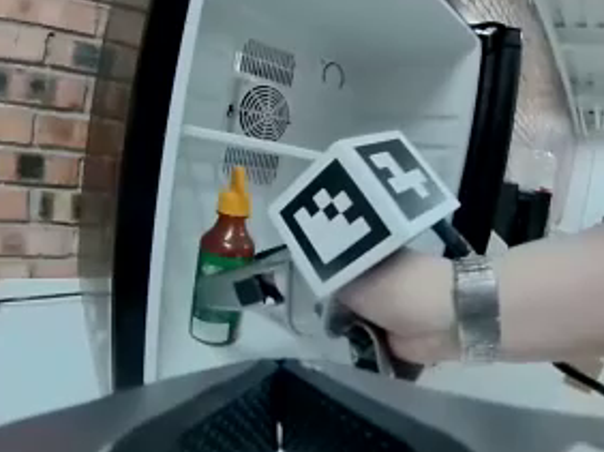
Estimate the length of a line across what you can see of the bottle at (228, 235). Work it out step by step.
Physical size ≈ 18.0 cm
Edge pixels: (208, 344), (242, 167)
Size in pixels = √((242 − 208)² + (344 − 167)²) = 180 px
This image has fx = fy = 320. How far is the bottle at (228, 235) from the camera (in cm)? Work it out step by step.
Depth = focal length × physical size / size in pixels = 320 × 18.0 / 180 = 32.0 cm
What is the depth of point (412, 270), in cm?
18.1
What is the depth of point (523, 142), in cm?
191.8
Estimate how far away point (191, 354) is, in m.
0.290
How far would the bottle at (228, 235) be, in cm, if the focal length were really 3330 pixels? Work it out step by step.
Depth = focal length × physical size / size in pixels = 3330 × 18.0 / 180 = 333.0 cm
